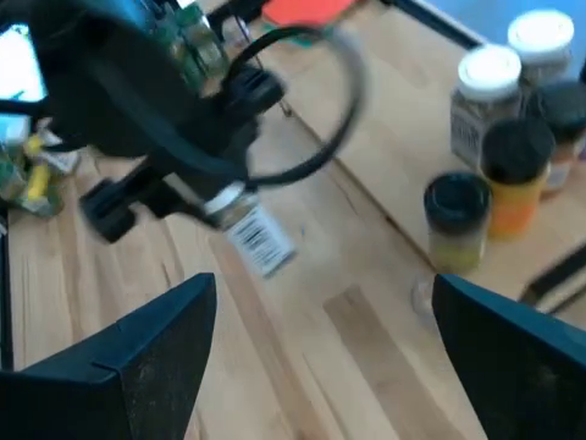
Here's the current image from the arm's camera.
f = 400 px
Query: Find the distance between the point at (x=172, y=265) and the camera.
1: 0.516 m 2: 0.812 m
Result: 1
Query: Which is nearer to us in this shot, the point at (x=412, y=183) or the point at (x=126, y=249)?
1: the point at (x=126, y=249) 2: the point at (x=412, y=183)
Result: 2
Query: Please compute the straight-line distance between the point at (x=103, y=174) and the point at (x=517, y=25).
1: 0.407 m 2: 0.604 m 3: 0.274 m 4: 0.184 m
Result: 2
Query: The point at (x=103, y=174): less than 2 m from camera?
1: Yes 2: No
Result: 1
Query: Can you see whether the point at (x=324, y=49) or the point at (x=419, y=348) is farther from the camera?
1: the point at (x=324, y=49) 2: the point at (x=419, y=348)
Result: 1
